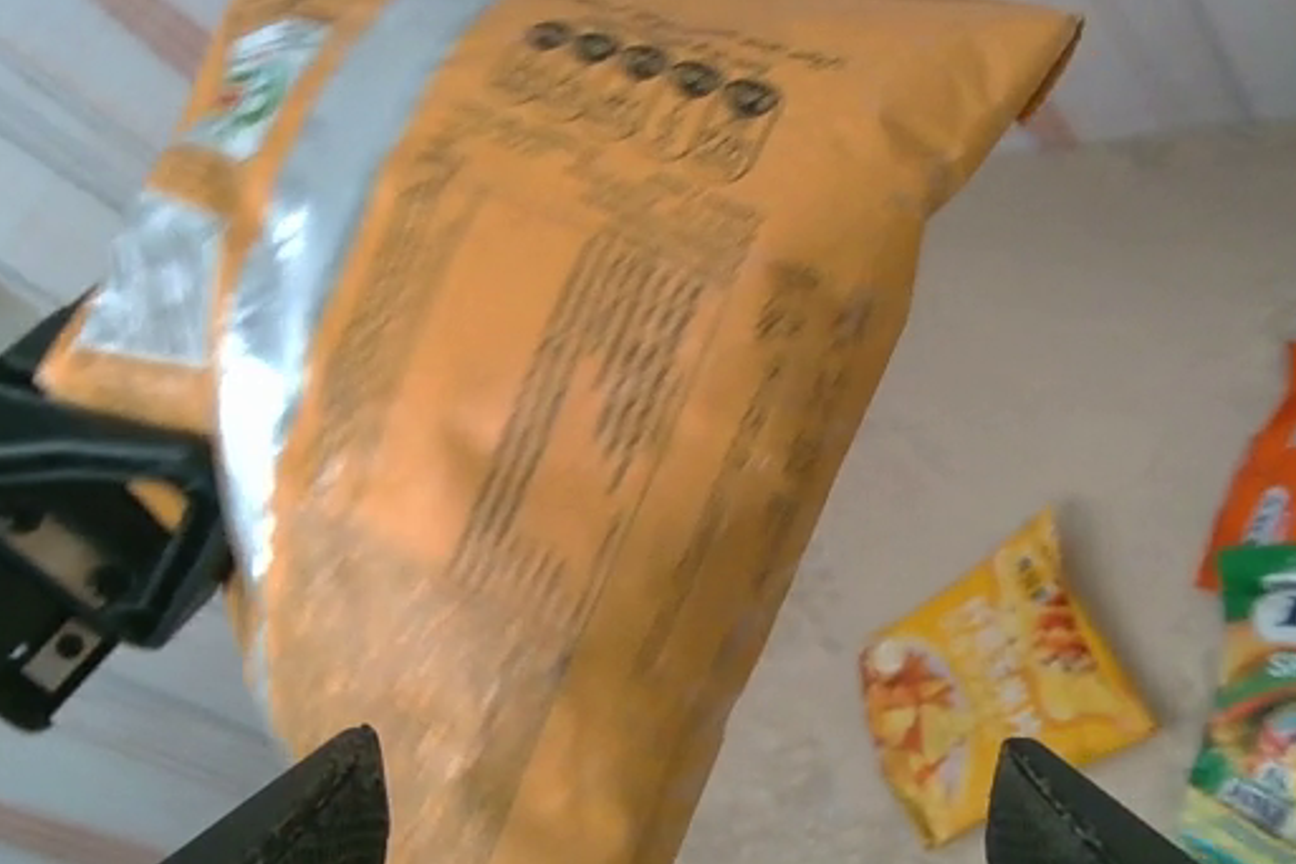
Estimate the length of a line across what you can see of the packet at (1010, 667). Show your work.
Real span: about 13.4 cm
Edges: (874, 739), (1091, 626)
Span in the image = sqrt((1091 - 874)^2 + (739 - 626)^2) = 245 px
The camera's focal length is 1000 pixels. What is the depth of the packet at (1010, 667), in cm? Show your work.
Depth = focal length * real span / span in the image = 1000 * 13.4 / 245 = 54.7 cm
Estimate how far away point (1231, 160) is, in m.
0.612
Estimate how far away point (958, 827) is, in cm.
49.6
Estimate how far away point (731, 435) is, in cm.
11.7
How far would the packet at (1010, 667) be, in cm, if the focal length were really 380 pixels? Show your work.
Depth = focal length * real span / span in the image = 380 * 13.4 / 245 = 20.8 cm
